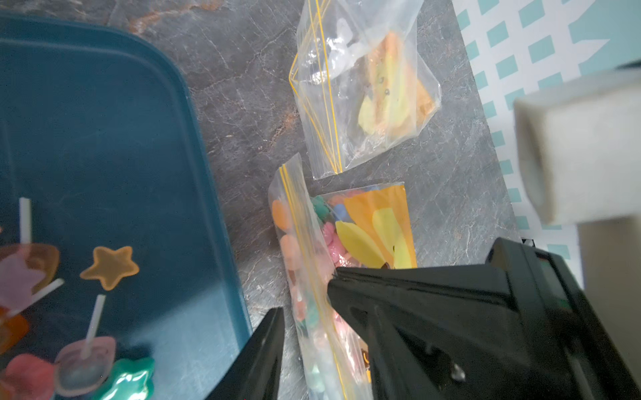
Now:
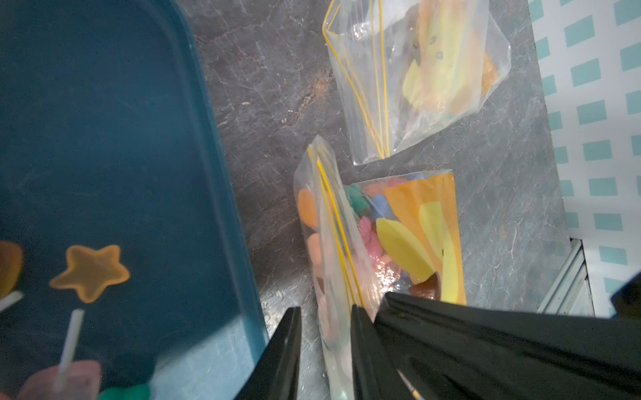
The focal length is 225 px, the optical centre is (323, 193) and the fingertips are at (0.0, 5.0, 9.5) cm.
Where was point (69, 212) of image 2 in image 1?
[95, 222]
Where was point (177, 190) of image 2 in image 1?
[176, 204]
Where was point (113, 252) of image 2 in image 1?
[127, 251]
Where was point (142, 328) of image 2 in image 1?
[147, 312]
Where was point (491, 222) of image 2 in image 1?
[445, 225]
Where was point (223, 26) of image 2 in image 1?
[211, 79]
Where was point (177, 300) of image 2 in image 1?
[175, 290]
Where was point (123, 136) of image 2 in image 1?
[135, 165]
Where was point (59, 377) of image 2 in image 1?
[86, 346]
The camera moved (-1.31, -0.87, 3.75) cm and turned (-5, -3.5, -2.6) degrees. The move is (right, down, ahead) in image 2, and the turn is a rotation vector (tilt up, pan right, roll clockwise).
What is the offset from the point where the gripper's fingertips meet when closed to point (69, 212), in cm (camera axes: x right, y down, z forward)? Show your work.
Same point in image 1: (95, 222)
Lens distortion: small
Without the rotation = (95, 222) rotated by (5, 3.5, 2.6) degrees = (122, 192)
Parallax in x = 122 - 69 = 53 px
Pixels from centre = 122 - 323 = -201 px
Depth = (focal length * move right - pixels from centre * move ahead) / parallax = (225 * (-1.31) - (-201) * 3.75) / 53 = (-294.75 - (-753.75)) / 53 = 459 / 53 = 8.7 cm
Right of the camera = (x - centre x) * depth / focal length = (69 - 323) * 8.7 / 225 = -9.8 cm
Down from the camera = (y - centre y) * depth / focal length = (212 - 193) * 8.7 / 225 = 0.7 cm
From the fingertips = (right, down, depth) - fingertips = (-9.8, 0.7, 8.7) - (0.0, 5.0, 9.5) = (-9.8, -4.3, -0.8) cm
If I closed now, would that point be between the fingertips? no
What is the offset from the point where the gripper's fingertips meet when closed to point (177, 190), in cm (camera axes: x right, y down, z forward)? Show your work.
Same point in image 1: (176, 204)
Lens distortion: small
Without the rotation = (176, 204) rotated by (5, 3.5, 2.6) degrees = (195, 178)
Parallax in x = 195 - 177 = 18 px
Pixels from centre = 195 - 323 = -128 px
Depth = (focal length * move right - pixels from centre * move ahead) / parallax = (225 * (-1.31) - (-128) * 3.75) / 18 = (-294.75 - (-480)) / 18 = 185.25 / 18 = 10.3 cm
Right of the camera = (x - centre x) * depth / focal length = (177 - 323) * 10.3 / 225 = -6.7 cm
Down from the camera = (y - centre y) * depth / focal length = (190 - 193) * 10.3 / 225 = -0.1 cm
From the fingertips = (right, down, depth) - fingertips = (-6.7, -0.1, 10.3) - (0.0, 5.0, 9.5) = (-6.7, -5.1, 0.8) cm
If I closed now, would that point be between the fingertips? no
